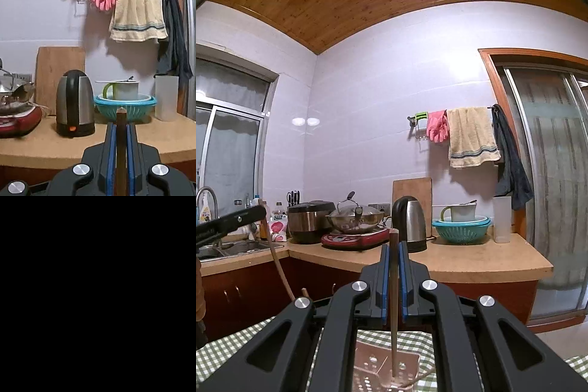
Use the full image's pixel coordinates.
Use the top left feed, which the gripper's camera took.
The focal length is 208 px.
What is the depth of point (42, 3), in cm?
104.8
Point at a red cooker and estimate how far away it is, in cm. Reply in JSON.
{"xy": [1, 126], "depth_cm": 61.4}
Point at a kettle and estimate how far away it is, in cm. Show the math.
Pixel: (75, 106)
Edge pixels: (55, 104), (94, 102)
Apparent size = sqrt((94 - 55)^2 + (104 - 102)^2) = 39 px
Real size ≈ 14.1 cm
Distance = focal length * real size / apparent size = 208 * 14.1 / 39 = 75.2 cm
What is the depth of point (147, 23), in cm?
104.8
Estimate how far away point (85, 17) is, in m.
1.095
